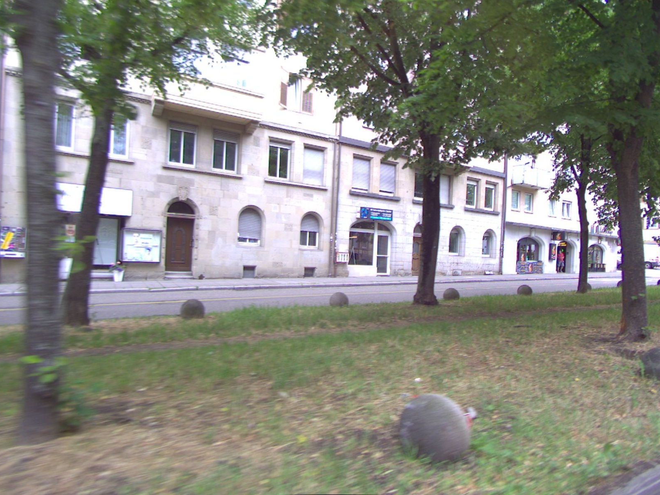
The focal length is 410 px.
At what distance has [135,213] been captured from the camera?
639 inches

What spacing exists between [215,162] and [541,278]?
1870 centimetres

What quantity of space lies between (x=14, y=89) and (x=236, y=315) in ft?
18.9

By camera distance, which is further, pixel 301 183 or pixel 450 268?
pixel 450 268

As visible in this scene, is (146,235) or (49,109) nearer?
(49,109)

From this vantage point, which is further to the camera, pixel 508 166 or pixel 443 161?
pixel 508 166

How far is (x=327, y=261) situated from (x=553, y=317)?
45.1 ft

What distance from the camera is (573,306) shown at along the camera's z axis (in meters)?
9.85

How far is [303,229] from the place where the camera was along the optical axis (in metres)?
23.9

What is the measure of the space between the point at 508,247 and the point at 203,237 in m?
21.0

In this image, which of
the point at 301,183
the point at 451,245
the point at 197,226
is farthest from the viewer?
the point at 451,245

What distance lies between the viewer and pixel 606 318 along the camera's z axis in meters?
7.87

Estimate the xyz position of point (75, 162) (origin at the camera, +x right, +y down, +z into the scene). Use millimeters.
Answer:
(-9439, -3019, 15189)

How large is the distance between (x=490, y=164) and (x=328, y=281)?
15826 millimetres

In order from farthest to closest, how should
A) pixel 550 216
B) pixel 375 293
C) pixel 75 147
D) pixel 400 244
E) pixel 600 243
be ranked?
pixel 600 243 > pixel 550 216 > pixel 400 244 > pixel 75 147 > pixel 375 293

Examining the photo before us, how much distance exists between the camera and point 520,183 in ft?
94.6

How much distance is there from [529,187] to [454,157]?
858 inches

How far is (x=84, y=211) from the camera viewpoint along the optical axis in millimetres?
15614

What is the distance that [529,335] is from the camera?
6.13 m

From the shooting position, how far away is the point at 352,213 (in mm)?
21410

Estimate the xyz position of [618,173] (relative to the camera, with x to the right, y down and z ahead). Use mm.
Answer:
(4571, -1117, 6370)

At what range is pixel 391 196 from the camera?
22.8 metres

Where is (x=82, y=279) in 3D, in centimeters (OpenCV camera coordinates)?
(-915, 116, 1511)
